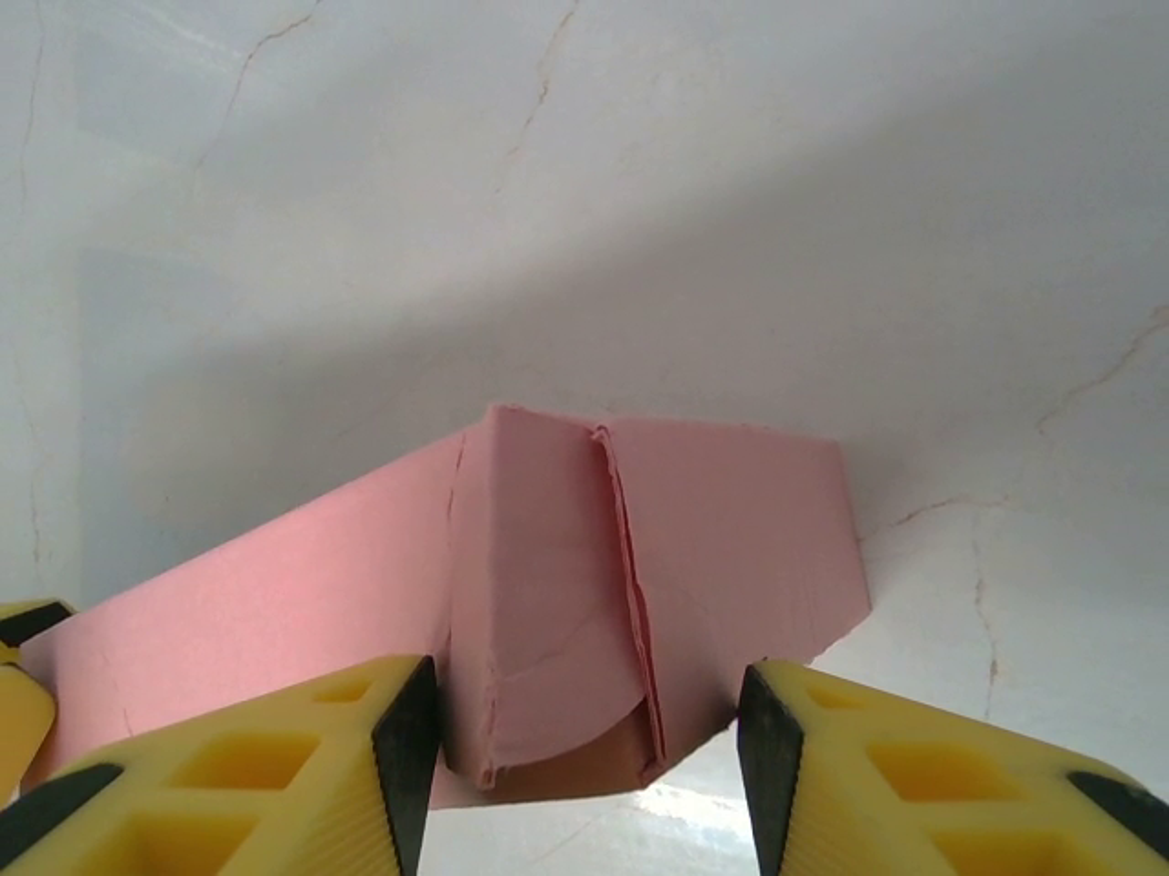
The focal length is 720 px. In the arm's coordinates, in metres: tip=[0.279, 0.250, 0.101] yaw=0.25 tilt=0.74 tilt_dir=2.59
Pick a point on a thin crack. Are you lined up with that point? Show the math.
Thin crack: at (1158, 320)
Where the gripper would land if it went straight down: (591, 694)
Offset right in the picture: about 0.069 m
Offset up in the picture: about 0.058 m
Picture right, in the arm's axes = (cos(yaw), sin(yaw)) = (cos(0.25), sin(0.25)) = (0.969, 0.247)
Picture up, in the arm's axes = (-sin(yaw), cos(yaw)) = (-0.247, 0.969)
Move = offset right * picture right + offset up * picture up = 0.069 * (0.969, 0.247) + 0.058 * (-0.247, 0.969) = (0.053, 0.073) m
Target = tip + move = (0.279, 0.250) + (0.053, 0.073) = (0.332, 0.323) m
Length of the move = sqrt(0.053^2 + 0.073^2) = 0.090 m
Lined up (within 0.02 m)? 0.090 >= 0.02, so no
